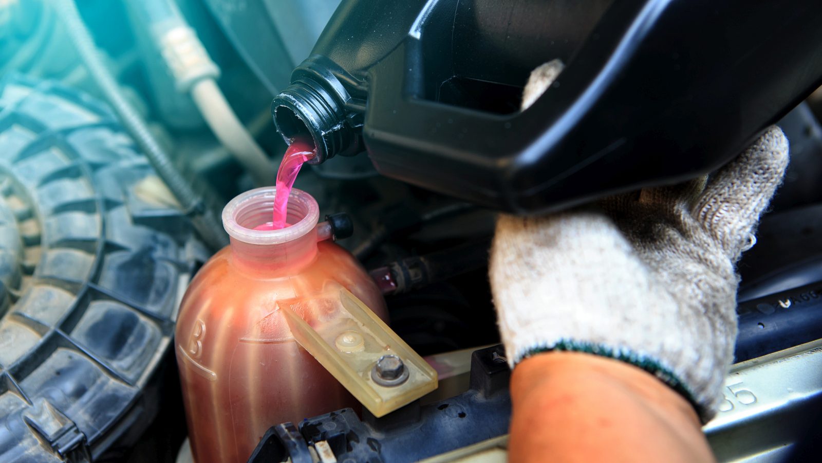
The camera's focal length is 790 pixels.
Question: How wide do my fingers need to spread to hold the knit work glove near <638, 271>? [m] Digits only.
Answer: 0.100

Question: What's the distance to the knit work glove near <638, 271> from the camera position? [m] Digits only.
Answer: 0.246

